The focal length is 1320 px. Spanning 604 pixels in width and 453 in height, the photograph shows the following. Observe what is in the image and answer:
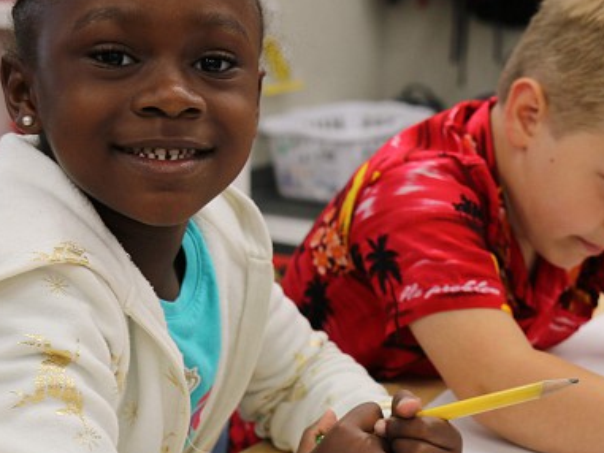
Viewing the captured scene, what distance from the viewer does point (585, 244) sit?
3.87ft

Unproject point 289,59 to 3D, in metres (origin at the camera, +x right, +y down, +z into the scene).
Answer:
(-0.04, -0.54, 4.24)

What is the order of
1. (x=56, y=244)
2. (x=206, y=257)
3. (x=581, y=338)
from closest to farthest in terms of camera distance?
(x=56, y=244)
(x=206, y=257)
(x=581, y=338)

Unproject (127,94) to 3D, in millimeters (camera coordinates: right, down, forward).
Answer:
(-104, -79, 801)

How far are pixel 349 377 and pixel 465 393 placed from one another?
3.7 inches

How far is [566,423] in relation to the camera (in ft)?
3.29

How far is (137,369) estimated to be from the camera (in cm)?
86

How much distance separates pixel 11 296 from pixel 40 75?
15 cm

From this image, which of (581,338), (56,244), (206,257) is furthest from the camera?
(581,338)

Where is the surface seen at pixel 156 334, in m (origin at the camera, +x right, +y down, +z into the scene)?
(-0.09, 0.07, 0.85)

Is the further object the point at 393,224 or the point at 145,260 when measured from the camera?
the point at 393,224

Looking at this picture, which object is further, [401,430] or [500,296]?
[500,296]

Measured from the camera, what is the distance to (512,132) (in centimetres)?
117

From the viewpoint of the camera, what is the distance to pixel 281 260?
6.90ft

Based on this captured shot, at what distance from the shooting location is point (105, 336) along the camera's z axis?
808mm

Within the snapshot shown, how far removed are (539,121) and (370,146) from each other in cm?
262

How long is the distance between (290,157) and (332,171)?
16 centimetres

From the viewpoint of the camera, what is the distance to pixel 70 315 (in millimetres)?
778

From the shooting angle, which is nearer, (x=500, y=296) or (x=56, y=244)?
(x=56, y=244)

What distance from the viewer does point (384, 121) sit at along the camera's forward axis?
4.15 m

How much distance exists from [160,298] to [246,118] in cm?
16

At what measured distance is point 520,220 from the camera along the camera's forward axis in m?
1.21

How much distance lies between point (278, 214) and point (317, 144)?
24 centimetres
